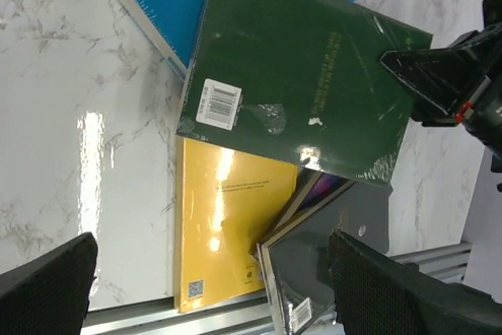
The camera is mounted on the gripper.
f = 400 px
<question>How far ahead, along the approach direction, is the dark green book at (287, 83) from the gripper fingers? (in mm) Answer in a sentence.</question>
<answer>The approach depth from the fingertips to the dark green book at (287, 83) is about 207 millimetres.</answer>
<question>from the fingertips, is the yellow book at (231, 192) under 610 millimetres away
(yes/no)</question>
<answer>yes</answer>
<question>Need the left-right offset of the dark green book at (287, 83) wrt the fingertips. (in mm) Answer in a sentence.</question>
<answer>To line the gripper up with the dark green book at (287, 83), it needs to move 66 millimetres right.</answer>
